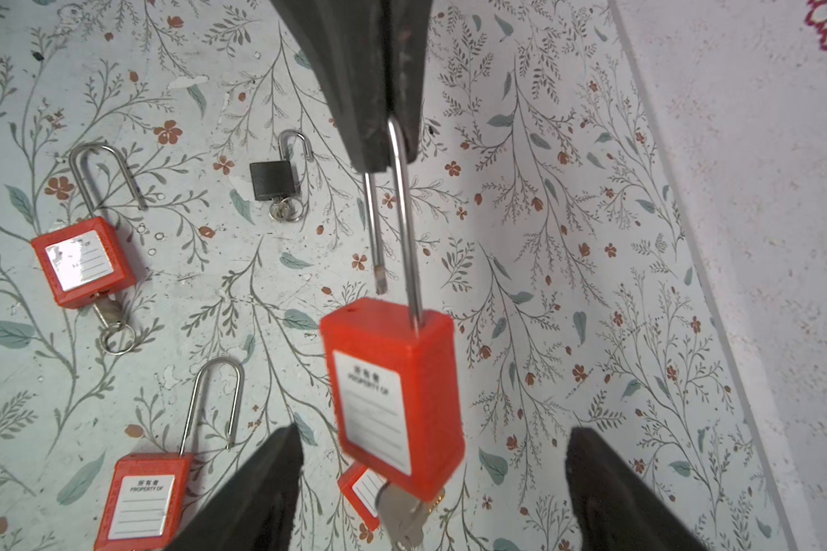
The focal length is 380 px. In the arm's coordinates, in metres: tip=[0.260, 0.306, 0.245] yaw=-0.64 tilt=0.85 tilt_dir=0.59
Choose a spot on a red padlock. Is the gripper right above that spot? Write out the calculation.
Red padlock: at (397, 390)
Going straight down, the gripper lands at: (423, 443)
Offset right in the picture ≈ -0.008 m
Offset up in the picture ≈ 0.013 m
Picture right, in the arm's axes = (cos(yaw), sin(yaw)) = (cos(-0.64), sin(-0.64)) = (0.802, -0.597)
Picture up, in the arm's axes = (-sin(yaw), cos(yaw)) = (0.597, 0.802)
Move = offset right × picture right + offset up × picture up = -0.008 × (0.802, -0.597) + 0.013 × (0.597, 0.802) = (0.001, 0.015) m
New position = tip + move = (0.260, 0.306) + (0.001, 0.015) = (0.261, 0.321) m
Distance to move = √(0.001² + 0.015²) = 0.015 m
Lined up (within 0.02 m)? 0.015 < 0.02, so yes
